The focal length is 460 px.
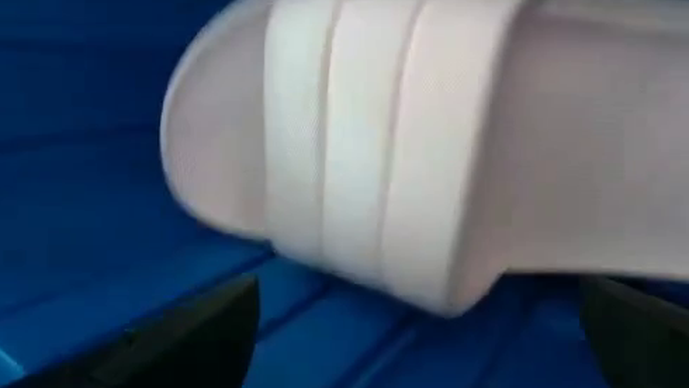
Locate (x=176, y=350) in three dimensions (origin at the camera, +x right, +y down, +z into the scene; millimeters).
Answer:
(-26, 24, 72)

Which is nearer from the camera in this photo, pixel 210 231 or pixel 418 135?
pixel 418 135

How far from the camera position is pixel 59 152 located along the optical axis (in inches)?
6.76

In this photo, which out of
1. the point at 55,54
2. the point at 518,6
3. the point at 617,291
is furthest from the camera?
the point at 55,54

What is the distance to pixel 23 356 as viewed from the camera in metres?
0.12

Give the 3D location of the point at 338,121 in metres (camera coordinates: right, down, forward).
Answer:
(-0.002, -0.022, 0.139)

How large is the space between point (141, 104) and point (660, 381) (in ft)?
0.62

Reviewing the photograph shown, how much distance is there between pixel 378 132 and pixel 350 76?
0.02 meters

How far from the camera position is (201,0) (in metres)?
0.20

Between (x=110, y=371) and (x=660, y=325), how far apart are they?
89 mm

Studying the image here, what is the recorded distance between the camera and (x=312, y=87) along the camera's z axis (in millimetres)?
141

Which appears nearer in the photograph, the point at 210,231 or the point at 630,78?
the point at 630,78

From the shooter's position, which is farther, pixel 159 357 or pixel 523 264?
pixel 523 264

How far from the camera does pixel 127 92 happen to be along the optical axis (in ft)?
0.60

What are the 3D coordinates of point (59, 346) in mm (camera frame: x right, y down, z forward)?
(-75, 40, 123)

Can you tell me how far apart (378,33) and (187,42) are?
10.2cm

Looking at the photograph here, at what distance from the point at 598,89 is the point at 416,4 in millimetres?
59

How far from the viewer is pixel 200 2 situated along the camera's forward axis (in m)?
0.20

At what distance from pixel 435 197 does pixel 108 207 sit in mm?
120

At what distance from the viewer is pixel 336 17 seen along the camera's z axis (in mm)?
134

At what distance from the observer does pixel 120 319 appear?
137 mm

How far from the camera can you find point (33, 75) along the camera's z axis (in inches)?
6.29

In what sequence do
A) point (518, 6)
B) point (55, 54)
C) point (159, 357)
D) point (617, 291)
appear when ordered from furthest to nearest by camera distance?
point (55, 54)
point (518, 6)
point (617, 291)
point (159, 357)
